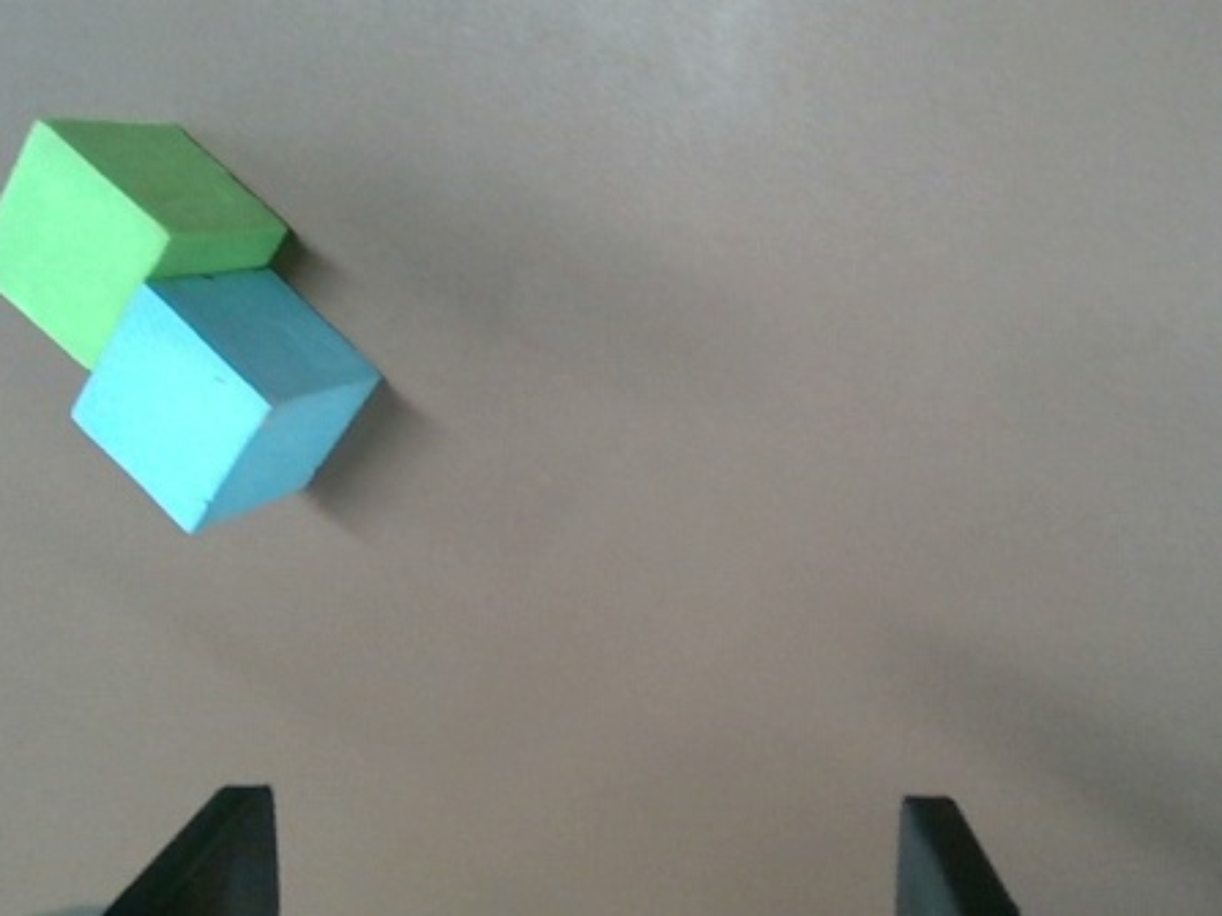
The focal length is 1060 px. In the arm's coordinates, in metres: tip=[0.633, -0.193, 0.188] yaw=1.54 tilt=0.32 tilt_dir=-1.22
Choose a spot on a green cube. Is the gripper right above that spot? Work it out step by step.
Green cube: pixel (110, 206)
Spot straight below the gripper: (801, 521)
Offset right in the image ≈ -0.208 m
Offset up in the image ≈ 0.105 m
Image right, in the arm's axes = (cos(yaw), sin(yaw)) = (cos(1.54), sin(1.54)) = (0.031, 1.000)
Image up, in the arm's axes = (-sin(yaw), cos(yaw)) = (-1.000, 0.031)
Move = offset right · image right + offset up · image up = -0.208 · (0.031, 1.000) + 0.105 · (-1.000, 0.031) = (-0.111, -0.205) m
New position = tip + move = (0.633, -0.193) + (-0.111, -0.205) = (0.522, -0.398) m
Length of the move = √((-0.111)² + (-0.205)²) = 0.233 m
Lined up (within 0.02 m)? 0.233 ≥ 0.02, so no
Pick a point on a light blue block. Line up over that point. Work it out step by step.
Light blue block: pixel (220, 395)
Spot straight below the gripper: (801, 521)
Offset right in the image ≈ -0.172 m
Offset up in the image ≈ 0.046 m
Image right, in the arm's axes = (cos(yaw), sin(yaw)) = (cos(1.54), sin(1.54)) = (0.031, 1.000)
Image up, in the arm's axes = (-sin(yaw), cos(yaw)) = (-1.000, 0.031)
Move = offset right · image right + offset up · image up = -0.172 · (0.031, 1.000) + 0.046 · (-1.000, 0.031) = (-0.051, -0.171) m
New position = tip + move = (0.633, -0.193) + (-0.051, -0.171) = (0.582, -0.364) m
Length of the move = √((-0.051)² + (-0.171)²) = 0.178 m
Lined up to begin with (within 0.02 m)? 0.178 ≥ 0.02, so no
